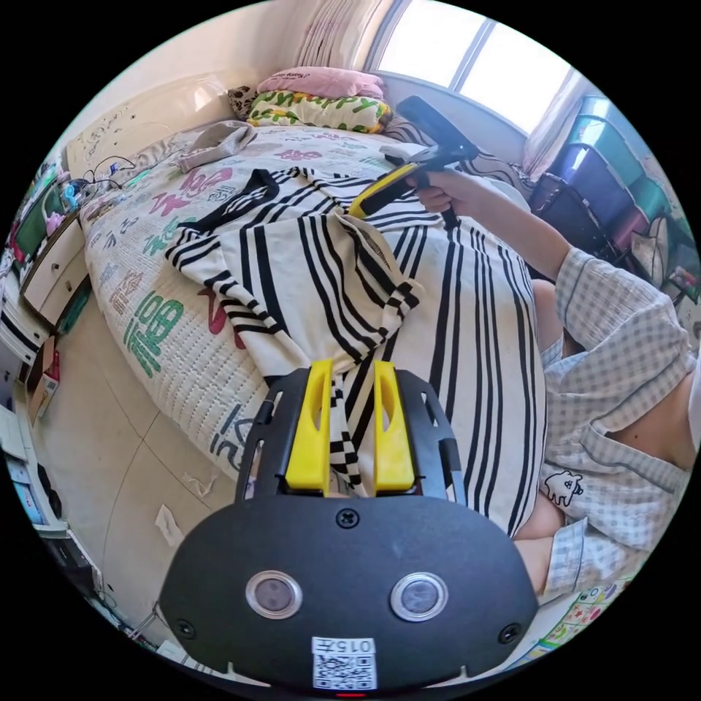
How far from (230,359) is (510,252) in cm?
65.5

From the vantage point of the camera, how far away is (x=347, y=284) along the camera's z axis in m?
0.239

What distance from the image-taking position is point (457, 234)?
0.373 metres

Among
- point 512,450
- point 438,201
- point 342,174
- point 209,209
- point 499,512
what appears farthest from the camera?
point 342,174

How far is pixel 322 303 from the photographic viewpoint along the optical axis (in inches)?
8.65

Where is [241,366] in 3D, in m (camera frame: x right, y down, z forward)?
(-0.107, 0.010, 0.176)

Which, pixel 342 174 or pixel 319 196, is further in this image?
pixel 342 174

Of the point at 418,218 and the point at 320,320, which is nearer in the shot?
the point at 320,320

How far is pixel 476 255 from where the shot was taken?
1.129ft

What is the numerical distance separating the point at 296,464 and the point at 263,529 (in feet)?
0.086

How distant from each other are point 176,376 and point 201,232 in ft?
0.732

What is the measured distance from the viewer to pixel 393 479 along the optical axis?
60 mm

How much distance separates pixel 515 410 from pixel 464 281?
21.4 cm

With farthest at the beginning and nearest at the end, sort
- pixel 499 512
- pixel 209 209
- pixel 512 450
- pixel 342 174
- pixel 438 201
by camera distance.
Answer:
pixel 342 174 → pixel 209 209 → pixel 438 201 → pixel 512 450 → pixel 499 512

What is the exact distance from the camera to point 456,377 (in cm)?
21.3

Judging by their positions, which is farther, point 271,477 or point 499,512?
point 499,512

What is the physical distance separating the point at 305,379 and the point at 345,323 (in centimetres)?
12.2

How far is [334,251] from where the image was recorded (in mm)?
251

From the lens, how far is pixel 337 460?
0.147 metres

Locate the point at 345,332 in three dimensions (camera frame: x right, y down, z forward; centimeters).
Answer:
(-0.9, -2.4, 21.0)

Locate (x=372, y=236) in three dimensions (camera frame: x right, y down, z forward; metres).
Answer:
(0.023, -0.157, 0.243)

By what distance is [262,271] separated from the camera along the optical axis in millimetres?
220

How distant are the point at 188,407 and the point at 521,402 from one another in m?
0.386
